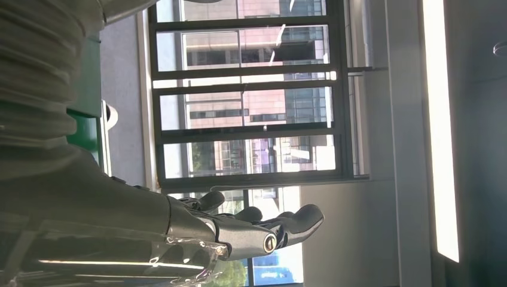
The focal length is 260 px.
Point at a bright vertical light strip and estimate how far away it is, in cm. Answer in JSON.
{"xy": [441, 131], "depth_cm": 124.3}
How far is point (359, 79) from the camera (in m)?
2.054
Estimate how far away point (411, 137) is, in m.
1.887
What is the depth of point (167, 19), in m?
2.146
